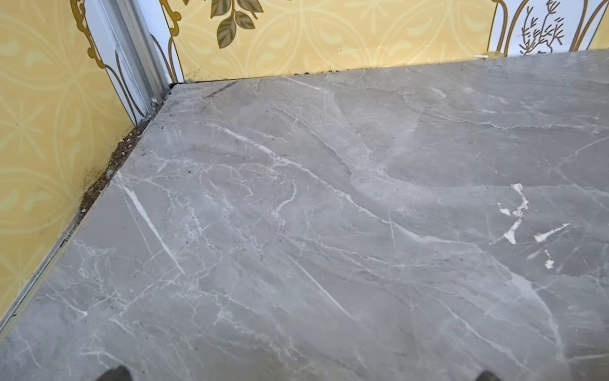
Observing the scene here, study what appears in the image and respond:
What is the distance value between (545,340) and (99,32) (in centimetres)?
52.4

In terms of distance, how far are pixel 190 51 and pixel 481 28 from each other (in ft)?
1.276

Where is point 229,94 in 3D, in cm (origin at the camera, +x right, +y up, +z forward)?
(-9.6, 11.5, 44.3)

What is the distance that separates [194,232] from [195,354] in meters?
0.096

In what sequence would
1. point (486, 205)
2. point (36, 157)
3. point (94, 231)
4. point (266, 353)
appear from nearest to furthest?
1. point (266, 353)
2. point (486, 205)
3. point (94, 231)
4. point (36, 157)

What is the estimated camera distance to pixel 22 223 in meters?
0.315

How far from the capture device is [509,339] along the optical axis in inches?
7.84

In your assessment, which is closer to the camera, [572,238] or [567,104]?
[572,238]

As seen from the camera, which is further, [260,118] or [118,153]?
[118,153]

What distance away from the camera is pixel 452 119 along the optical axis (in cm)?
35.2

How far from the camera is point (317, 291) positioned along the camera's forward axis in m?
0.232

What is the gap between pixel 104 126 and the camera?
1.415 ft

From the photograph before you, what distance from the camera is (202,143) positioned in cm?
37.1

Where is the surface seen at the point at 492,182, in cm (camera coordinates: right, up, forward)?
(15.0, 0.6, 28.5)

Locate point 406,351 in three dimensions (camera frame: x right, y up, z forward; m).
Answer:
(0.057, -0.085, 0.200)

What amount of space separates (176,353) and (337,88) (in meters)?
0.321

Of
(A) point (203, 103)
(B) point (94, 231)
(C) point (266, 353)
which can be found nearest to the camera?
(C) point (266, 353)

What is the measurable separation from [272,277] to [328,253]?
4.3 cm

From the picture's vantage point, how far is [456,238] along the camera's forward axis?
25.2cm

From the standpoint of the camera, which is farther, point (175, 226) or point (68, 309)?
point (175, 226)

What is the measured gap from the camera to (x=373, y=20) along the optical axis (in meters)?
0.452

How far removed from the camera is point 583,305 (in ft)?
0.683

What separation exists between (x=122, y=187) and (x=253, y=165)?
12.9 centimetres
